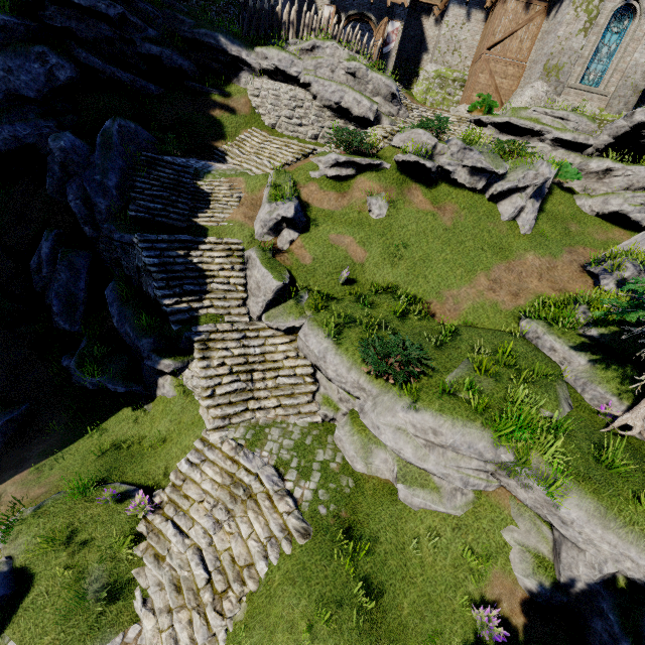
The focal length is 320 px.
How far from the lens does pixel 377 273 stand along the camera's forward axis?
1416cm

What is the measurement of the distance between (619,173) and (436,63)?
51.6 feet

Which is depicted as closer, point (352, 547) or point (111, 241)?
point (352, 547)

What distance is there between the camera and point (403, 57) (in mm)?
27047

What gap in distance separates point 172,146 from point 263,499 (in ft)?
57.7

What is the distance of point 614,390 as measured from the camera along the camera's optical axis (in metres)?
9.36

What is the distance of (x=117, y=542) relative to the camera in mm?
7938

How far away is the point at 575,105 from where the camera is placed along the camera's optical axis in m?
19.9

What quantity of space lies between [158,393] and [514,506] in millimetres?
11118

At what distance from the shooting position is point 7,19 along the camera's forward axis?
13.1 meters

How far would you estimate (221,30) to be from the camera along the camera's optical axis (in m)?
18.7

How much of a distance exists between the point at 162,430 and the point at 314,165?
1346cm

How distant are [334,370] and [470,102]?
23730 mm

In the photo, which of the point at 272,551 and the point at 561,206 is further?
the point at 561,206

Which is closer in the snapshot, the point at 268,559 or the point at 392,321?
the point at 268,559

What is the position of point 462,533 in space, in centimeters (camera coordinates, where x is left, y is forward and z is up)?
(-331, 764, -500)

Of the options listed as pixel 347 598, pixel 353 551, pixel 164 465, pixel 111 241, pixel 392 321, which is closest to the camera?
pixel 347 598

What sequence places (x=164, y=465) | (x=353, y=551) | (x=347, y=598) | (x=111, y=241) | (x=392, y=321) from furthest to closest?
(x=111, y=241) → (x=392, y=321) → (x=164, y=465) → (x=353, y=551) → (x=347, y=598)

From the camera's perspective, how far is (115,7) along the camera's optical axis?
48.4ft

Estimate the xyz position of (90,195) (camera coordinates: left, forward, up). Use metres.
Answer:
(9.43, 13.09, 5.18)

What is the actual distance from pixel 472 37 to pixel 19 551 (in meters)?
35.8

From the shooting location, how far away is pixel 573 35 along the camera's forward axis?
725 inches

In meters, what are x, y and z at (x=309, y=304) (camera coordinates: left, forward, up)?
(0.48, 12.38, 0.68)
